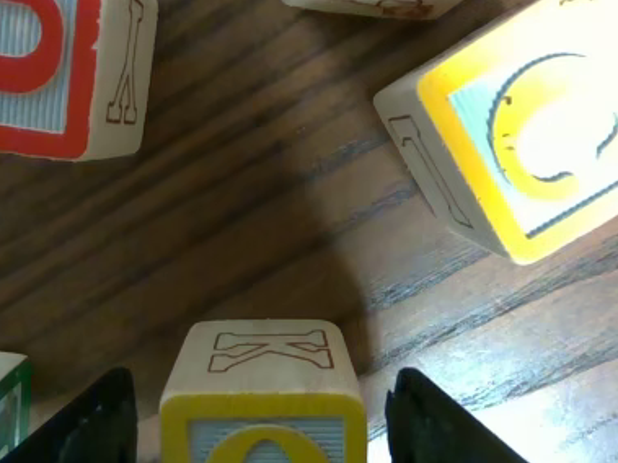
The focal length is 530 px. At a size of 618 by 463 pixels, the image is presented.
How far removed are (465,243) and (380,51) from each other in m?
0.04

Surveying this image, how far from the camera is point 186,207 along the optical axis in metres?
0.10

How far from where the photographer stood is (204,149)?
0.10 metres

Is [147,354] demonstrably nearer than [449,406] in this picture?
No

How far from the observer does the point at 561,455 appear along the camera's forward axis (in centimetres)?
11.5

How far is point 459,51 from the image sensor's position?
69mm

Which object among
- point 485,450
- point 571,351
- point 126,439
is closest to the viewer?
point 485,450

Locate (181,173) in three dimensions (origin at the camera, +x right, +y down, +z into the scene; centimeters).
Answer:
(-2.4, -1.1, 9.9)

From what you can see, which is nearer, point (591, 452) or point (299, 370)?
point (299, 370)

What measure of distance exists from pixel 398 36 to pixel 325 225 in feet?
0.12

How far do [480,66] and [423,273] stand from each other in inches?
1.83

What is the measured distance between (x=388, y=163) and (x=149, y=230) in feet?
0.16

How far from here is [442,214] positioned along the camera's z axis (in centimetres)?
9.8

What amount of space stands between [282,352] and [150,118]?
0.05 m

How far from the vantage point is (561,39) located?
0.07 meters

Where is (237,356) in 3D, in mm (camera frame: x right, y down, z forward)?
(-12, 20, 85)

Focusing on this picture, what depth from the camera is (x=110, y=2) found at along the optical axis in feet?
0.22

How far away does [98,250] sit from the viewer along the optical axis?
0.10m

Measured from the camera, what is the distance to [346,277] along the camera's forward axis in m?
0.10

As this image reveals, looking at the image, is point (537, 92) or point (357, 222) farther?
point (357, 222)

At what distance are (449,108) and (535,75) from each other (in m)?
0.01

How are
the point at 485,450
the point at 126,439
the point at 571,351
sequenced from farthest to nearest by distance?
the point at 571,351 → the point at 126,439 → the point at 485,450

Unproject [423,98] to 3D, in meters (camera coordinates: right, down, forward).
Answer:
(0.015, -0.017, 0.070)
